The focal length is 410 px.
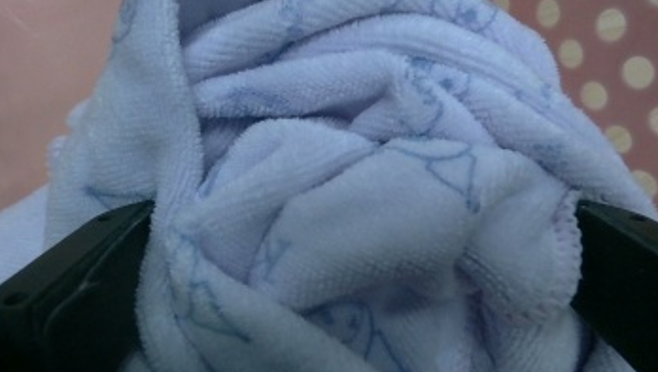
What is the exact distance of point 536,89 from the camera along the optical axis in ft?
0.25

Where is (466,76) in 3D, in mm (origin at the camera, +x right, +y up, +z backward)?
(25, 20, -75)

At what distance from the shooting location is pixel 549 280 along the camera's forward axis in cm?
7.5

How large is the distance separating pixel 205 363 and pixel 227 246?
0.02m

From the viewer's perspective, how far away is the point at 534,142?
0.08m

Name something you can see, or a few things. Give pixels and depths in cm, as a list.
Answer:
- towel (365,210): 6.9 cm

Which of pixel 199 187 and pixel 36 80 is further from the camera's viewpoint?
pixel 36 80

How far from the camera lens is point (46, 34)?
0.16 meters

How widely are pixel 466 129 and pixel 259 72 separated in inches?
1.56

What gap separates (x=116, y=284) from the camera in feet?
0.23

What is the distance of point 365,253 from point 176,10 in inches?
2.20

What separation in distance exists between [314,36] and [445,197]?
0.04m

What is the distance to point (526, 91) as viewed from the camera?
7.7 cm

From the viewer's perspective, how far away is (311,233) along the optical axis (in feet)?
0.23

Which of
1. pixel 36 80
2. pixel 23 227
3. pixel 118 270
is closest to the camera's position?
pixel 118 270

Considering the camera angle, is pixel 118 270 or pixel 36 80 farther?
pixel 36 80

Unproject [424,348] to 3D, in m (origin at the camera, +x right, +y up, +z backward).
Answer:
(0.018, -0.031, -0.078)

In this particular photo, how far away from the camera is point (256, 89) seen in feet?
0.26
